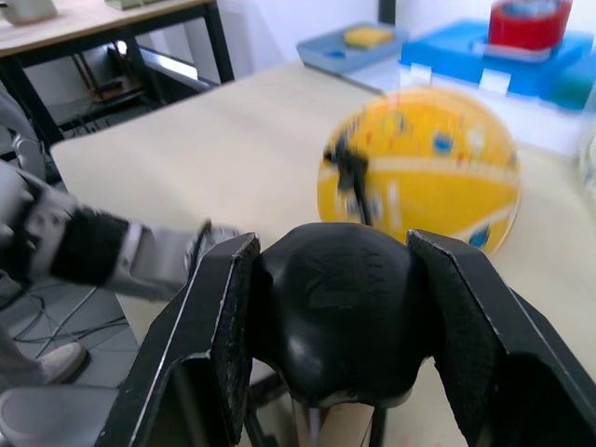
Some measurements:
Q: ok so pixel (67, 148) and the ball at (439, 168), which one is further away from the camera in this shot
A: That's pixel (67, 148).
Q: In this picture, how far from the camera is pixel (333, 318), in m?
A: Looks like 0.072 metres.
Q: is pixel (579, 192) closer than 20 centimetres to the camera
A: No.
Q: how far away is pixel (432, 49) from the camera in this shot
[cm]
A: Its depth is about 54.0 centimetres.
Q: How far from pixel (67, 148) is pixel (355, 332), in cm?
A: Roughly 75.7 centimetres in a straight line.
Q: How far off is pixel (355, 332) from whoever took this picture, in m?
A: Close to 0.071 metres.
